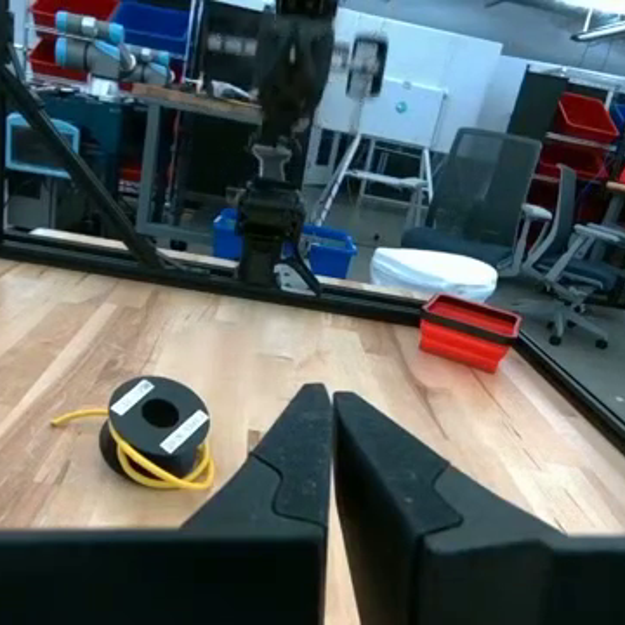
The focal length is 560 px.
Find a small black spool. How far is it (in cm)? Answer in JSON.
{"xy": [158, 410], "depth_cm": 38.7}
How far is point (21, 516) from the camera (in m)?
0.32
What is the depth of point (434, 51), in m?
4.33
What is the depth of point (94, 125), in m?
2.37
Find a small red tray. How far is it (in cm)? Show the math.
Location: (467, 330)
Endpoints: (422, 316), (509, 345)
Apparent size = sqrt((509 - 422)^2 + (345 - 316)^2) = 92 px
Actual size ≈ 10.4 cm
Distance from the camera = focal length * actual size / apparent size = 560 * 10.4 / 92 = 63.3 cm
